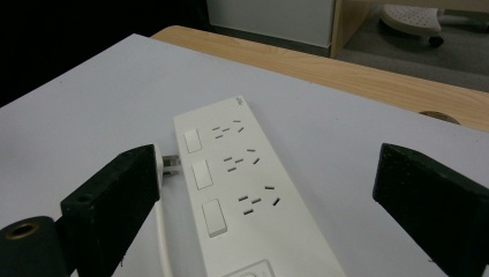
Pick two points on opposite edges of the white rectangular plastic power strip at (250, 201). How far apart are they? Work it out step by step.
Physical span ~ 8.5 cm
Endpoints: (197, 233), (290, 179)
Span in the image = sqrt((290 - 197)**2 + (233 - 179)**2) = 108 px
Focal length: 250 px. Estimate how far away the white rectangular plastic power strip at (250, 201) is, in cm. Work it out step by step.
Depth = focal length * physical span / span in the image = 250 * 8.5 / 108 = 19.7 cm
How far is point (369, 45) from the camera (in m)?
1.462
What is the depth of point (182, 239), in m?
0.212
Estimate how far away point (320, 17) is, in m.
1.291
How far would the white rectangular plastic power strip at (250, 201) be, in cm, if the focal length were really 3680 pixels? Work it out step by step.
Depth = focal length * physical span / span in the image = 3680 * 8.5 / 108 = 289.6 cm
